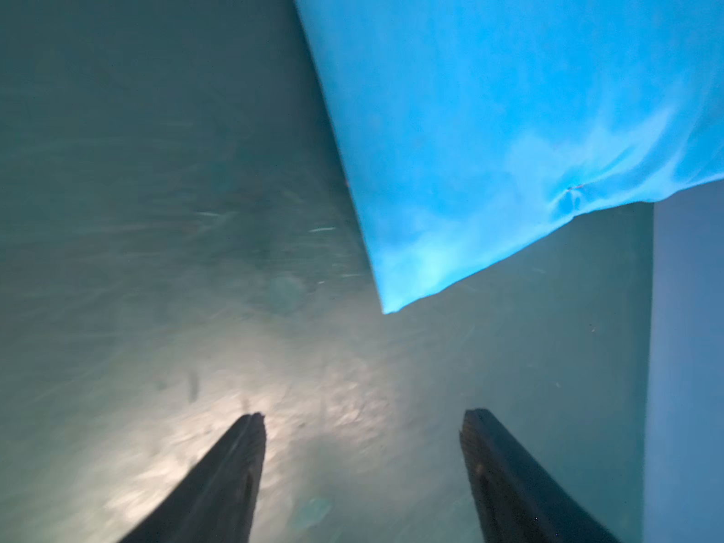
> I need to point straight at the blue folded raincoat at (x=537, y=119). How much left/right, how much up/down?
right by 0.073 meters; up by 0.082 meters
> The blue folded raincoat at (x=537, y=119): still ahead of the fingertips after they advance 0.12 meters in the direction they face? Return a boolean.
false
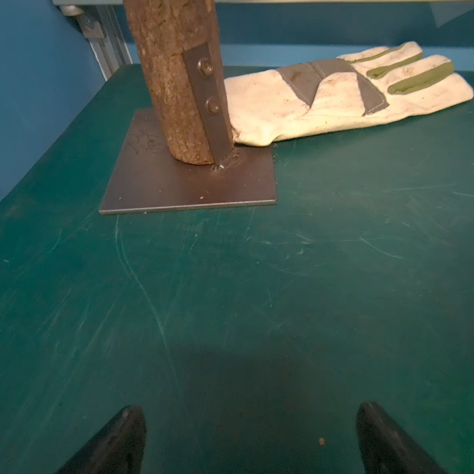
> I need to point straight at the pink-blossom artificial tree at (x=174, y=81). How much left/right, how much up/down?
left by 0.053 meters; up by 0.099 meters
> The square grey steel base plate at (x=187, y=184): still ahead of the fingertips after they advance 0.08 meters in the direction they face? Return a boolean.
true
